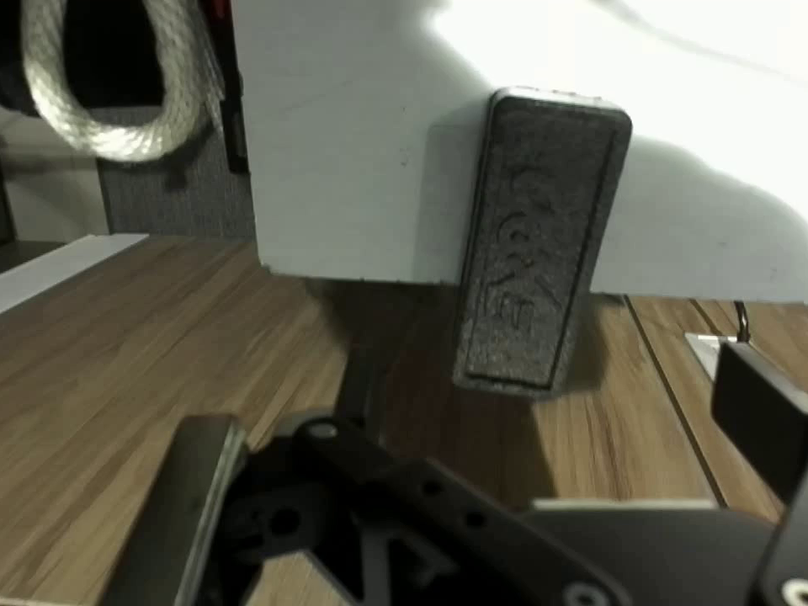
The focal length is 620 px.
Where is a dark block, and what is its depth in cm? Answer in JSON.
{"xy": [558, 133], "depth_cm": 23.6}
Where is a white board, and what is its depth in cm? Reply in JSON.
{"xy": [797, 199], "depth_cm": 24.8}
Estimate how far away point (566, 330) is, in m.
0.27
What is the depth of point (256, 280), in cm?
105.9
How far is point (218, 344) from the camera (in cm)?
83.2
